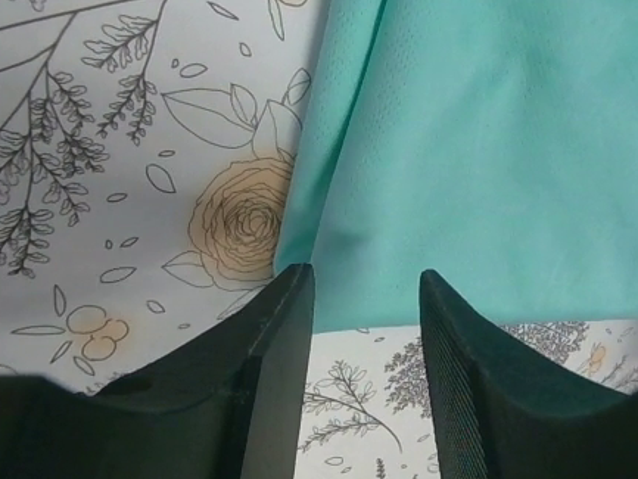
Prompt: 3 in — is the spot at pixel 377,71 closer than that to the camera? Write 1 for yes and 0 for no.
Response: 0

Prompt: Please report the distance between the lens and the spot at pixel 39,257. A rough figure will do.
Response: 6 in

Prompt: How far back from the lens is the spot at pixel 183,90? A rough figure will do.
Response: 6 in

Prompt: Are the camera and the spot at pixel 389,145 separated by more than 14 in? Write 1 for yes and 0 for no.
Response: 0

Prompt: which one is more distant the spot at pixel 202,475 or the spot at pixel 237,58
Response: the spot at pixel 237,58

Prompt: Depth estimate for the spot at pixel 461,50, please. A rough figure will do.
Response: 6 in

